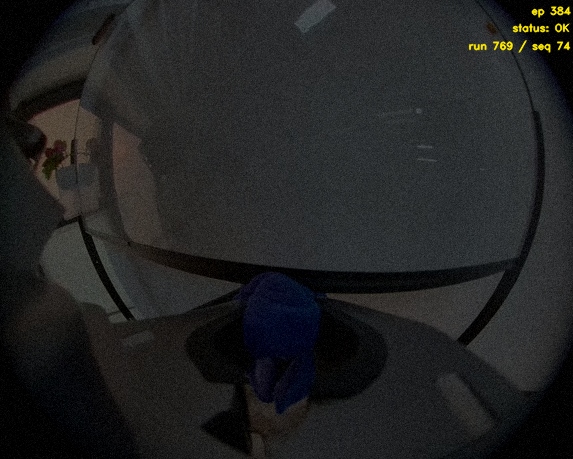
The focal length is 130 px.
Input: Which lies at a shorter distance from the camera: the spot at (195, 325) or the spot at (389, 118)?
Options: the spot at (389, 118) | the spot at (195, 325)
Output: the spot at (195, 325)
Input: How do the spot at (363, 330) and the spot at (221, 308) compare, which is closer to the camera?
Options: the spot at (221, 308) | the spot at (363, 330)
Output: the spot at (363, 330)
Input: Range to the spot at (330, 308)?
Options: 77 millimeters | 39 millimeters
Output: 77 millimeters
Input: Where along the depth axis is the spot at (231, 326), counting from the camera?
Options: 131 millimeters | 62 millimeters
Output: 62 millimeters
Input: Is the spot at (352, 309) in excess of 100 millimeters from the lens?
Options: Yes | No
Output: No
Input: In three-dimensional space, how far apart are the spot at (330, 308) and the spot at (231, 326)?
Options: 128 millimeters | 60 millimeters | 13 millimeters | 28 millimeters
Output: 60 millimeters
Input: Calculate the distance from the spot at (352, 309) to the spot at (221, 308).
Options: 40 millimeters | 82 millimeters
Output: 82 millimeters
